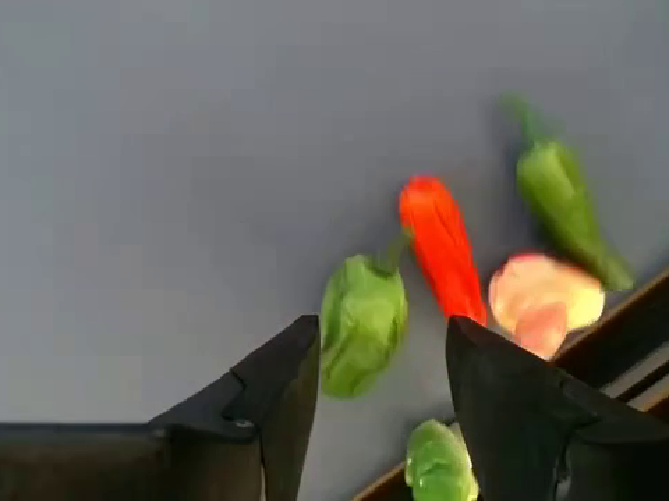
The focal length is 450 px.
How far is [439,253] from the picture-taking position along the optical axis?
0.407 ft

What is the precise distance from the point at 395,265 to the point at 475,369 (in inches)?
2.01

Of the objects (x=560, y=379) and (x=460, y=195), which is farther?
(x=460, y=195)

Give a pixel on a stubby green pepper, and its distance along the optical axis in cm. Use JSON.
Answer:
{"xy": [361, 320], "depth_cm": 12.0}

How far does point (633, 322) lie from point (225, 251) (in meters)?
0.14

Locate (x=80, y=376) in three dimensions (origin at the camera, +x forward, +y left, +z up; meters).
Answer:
(0.134, 0.075, -0.037)

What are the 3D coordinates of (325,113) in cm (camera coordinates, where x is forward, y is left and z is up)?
(11.7, 0.2, 3.5)

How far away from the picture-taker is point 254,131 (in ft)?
0.38

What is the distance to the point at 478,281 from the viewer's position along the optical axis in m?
0.14

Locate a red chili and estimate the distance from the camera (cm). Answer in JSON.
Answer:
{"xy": [439, 251], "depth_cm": 12.4}

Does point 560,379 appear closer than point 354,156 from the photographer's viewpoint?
Yes

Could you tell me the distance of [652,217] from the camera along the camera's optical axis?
0.15 m

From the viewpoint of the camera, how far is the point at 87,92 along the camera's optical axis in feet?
0.35

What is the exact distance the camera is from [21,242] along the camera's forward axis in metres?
0.12

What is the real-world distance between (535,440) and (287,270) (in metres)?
0.08

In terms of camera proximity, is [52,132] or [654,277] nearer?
[52,132]

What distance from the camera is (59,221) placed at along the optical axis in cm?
11.6

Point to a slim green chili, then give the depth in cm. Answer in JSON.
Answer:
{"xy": [563, 206], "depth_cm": 12.4}

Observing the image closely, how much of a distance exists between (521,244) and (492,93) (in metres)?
0.05

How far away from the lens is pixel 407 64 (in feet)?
0.38
